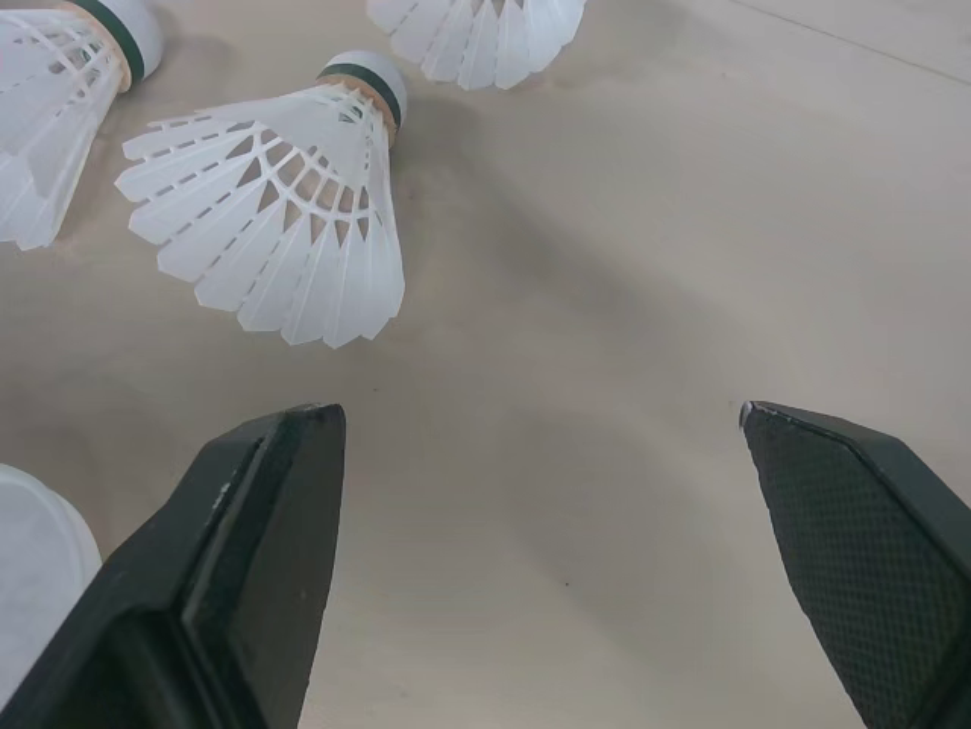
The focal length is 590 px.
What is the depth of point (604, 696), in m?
0.101
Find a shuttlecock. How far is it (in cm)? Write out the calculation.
Location: (267, 208)
Endpoints: (160, 269), (389, 184)
Size in pixels = sqrt((389 - 160)**2 + (269 - 184)**2) = 244 px
Real size ~ 6.3 cm
Depth = focal length * real size / size in pixels = 590 * 6.3 / 244 = 15.2 cm
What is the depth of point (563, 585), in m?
0.115
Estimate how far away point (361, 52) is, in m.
0.175
